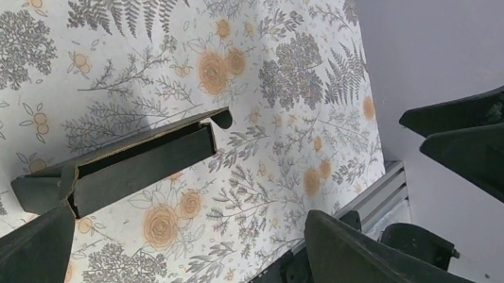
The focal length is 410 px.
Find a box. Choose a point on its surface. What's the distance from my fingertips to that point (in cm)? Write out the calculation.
Where the fingertips would meet: at (191, 215), depth ≈ 14.9 cm
Box: at (87, 182), depth ≈ 24.5 cm
Forward = object depth - fingertip depth = 24.5 - 14.9 = 9.6 cm
Right of the fingertips ≈ -6.4 cm
Down from the fingertips ≈ -0.7 cm
Total distance = √(forward² + right² + down²) = √(9.6² + (-6.4)² + (-0.7)²) = 11.6 cm
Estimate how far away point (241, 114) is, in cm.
46.4
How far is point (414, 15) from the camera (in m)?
0.654
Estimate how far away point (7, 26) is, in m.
0.294
